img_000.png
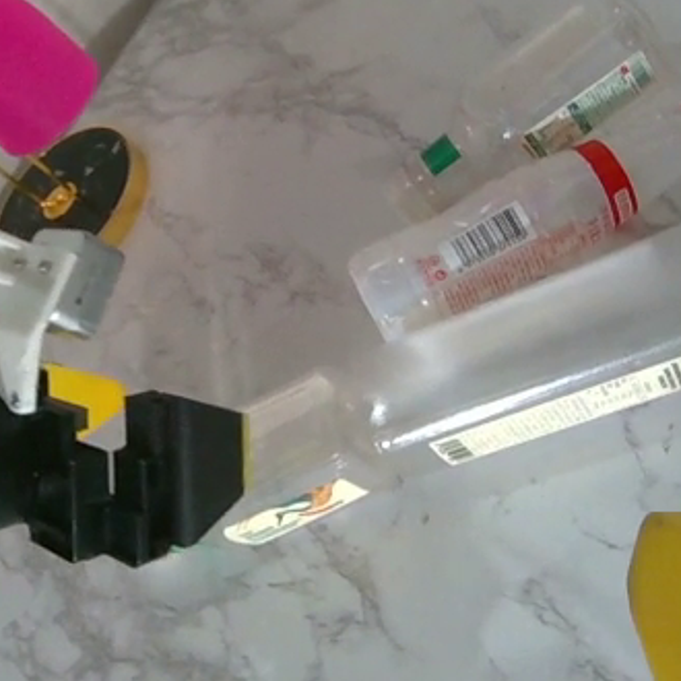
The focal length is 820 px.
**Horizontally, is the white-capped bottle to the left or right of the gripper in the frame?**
right

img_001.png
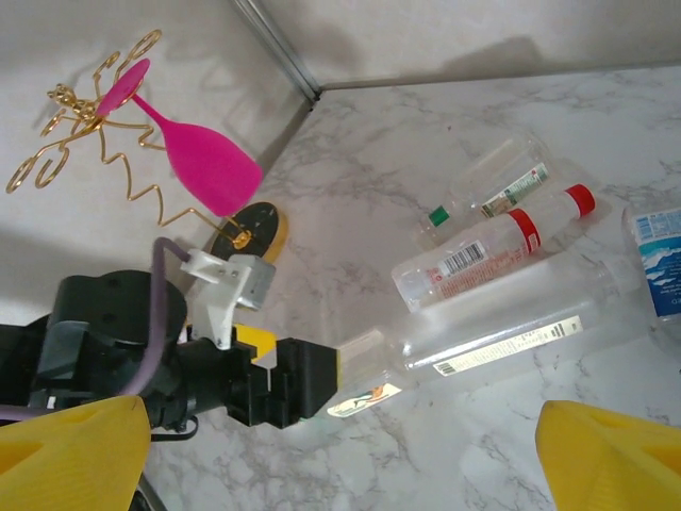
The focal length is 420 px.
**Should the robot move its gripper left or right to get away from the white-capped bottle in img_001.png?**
left

